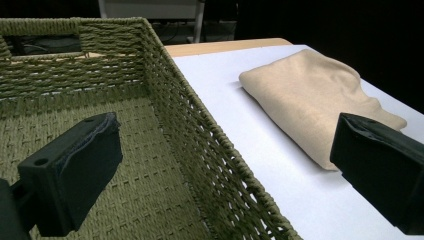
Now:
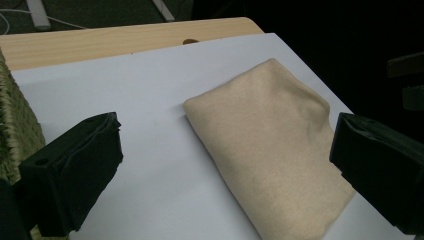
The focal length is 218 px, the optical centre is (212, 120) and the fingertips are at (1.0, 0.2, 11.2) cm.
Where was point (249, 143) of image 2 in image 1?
[292, 92]
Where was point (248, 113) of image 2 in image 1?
[289, 78]
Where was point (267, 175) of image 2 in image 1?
[309, 107]
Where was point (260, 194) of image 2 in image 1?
[305, 119]
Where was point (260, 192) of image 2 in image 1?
[305, 118]
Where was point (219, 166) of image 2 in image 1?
[270, 111]
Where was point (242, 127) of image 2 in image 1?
[285, 84]
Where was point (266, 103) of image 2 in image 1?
[303, 75]
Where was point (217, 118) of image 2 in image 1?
[266, 79]
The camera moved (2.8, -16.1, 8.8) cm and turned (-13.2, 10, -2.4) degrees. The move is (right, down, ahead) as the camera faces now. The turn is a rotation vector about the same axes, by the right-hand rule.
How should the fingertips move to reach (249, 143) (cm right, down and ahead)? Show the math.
In image 1: (292, 92)
Lens distortion: small
With the camera's turn undone = (292, 92) rotated by (13.2, -10, 2.4) degrees = (256, 44)
Shift in y = 44 - 143 = -99 px
Pixels from centre = 44 - 120 = -76 px
Depth = (focal length · move down - pixels from centre · move ahead) / shift = (218 · (-16.1) - (-76) · 8.8) / (-99) = (-3509.8 - (-668.8)) / (-99) = -2841 / (-99) = 28.7 cm
Right of the camera = (x - centre x) · depth / focal length = (249 - 212) · 28.7 / 218 = 4.9 cm
Down from the camera = (y - centre y) · depth / focal length = (143 - 120) · 28.7 / 218 = 3.0 cm
From the fingertips = (right, down, depth) - fingertips = (4.9, 3.0, 28.7) - (1.0, 0.2, 11.2) = (3.9, 2.8, 17.5) cm
Between the fingers? no
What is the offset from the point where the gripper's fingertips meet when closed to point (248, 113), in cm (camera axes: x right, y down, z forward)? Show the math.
In image 1: (289, 78)
Lens distortion: small
With the camera's turn undone = (289, 78) rotated by (13.2, -10, 2.4) degrees = (255, 28)
Shift in y = 28 - 113 = -85 px
Pixels from centre = 28 - 120 = -92 px
Depth = (focal length · move down - pixels from centre · move ahead) / shift = (218 · (-16.1) - (-92) · 8.8) / (-85) = (-3509.8 - (-809.6)) / (-85) = -2700.2 / (-85) = 31.8 cm
Right of the camera = (x - centre x) · depth / focal length = (248 - 212) · 31.8 / 218 = 5.3 cm
Down from the camera = (y - centre y) · depth / focal length = (113 - 120) · 31.8 / 218 = -1.0 cm
From the fingertips = (right, down, depth) - fingertips = (5.3, -1.0, 31.8) - (1.0, 0.2, 11.2) = (4.3, -1.2, 20.6) cm
Between the fingers? no
